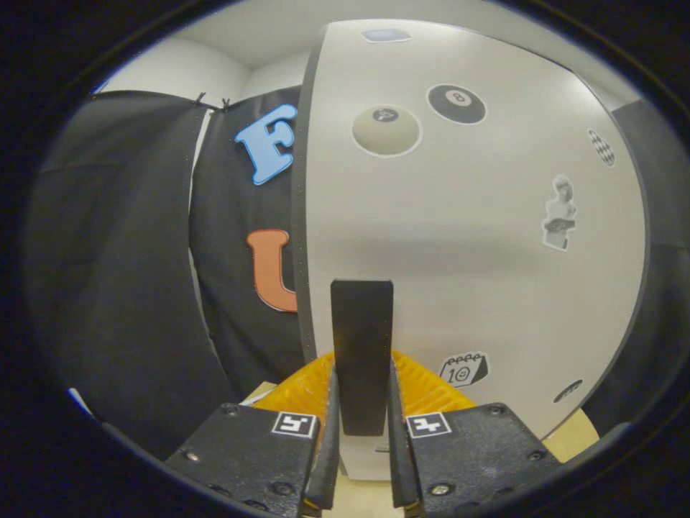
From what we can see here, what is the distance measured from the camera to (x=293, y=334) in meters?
0.697

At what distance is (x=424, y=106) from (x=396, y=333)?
0.182 meters

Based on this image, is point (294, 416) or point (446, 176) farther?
point (446, 176)

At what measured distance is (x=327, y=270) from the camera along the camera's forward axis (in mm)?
147

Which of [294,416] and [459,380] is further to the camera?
[459,380]

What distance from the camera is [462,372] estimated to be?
0.459 ft

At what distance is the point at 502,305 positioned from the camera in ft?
0.428

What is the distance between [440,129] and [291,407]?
0.196 m

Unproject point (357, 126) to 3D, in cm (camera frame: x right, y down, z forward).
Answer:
(0.7, -10.4, 13.7)

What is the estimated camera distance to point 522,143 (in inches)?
4.44

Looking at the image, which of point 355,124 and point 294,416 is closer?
point 294,416

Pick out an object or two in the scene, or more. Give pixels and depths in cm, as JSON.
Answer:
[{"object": "black flat handle", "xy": [362, 324], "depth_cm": 10.9}, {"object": "white shoe cabinet door", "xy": [470, 237], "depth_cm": 13.0}]

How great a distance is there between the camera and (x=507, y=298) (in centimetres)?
12.9

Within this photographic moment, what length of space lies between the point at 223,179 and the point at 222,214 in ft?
0.547

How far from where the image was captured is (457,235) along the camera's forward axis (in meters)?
0.132

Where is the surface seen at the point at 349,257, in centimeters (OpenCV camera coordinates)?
(0.3, -0.1, 14.5)

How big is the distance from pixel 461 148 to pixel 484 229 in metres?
0.063

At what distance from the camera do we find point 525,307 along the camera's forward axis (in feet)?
0.416
